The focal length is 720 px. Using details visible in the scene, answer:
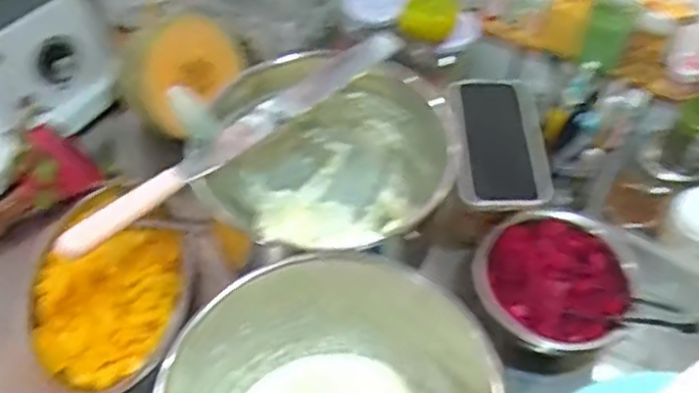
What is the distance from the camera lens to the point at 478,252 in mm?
722

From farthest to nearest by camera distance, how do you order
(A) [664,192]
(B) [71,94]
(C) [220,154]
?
(B) [71,94]
(A) [664,192]
(C) [220,154]

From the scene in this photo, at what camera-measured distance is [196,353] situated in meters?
0.534

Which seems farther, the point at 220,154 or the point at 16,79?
the point at 16,79

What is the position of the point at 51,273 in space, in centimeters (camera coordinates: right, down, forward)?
(-31.3, 8.0, 75.2)

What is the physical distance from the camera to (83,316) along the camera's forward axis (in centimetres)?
72.7

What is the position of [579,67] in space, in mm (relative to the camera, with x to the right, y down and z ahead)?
(254, -142, 796)

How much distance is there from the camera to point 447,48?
81.3cm

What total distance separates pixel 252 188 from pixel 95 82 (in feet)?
1.136

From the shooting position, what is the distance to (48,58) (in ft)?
2.817

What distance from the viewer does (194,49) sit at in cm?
87.0

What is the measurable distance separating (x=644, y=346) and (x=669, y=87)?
0.279 m

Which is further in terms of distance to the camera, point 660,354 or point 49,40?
point 49,40

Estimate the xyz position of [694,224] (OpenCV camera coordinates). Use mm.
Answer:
(340, 27, 713)

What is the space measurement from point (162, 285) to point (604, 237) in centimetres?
45.4

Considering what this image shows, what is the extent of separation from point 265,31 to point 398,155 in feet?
0.859

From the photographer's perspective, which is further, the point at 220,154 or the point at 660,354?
the point at 660,354

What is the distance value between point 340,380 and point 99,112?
490mm

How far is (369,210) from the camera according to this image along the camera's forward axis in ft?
2.648

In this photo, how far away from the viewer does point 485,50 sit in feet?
2.797

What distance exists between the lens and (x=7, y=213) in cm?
81.8

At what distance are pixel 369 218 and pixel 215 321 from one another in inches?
12.17

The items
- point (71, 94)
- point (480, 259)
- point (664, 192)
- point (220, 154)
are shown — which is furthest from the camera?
point (71, 94)
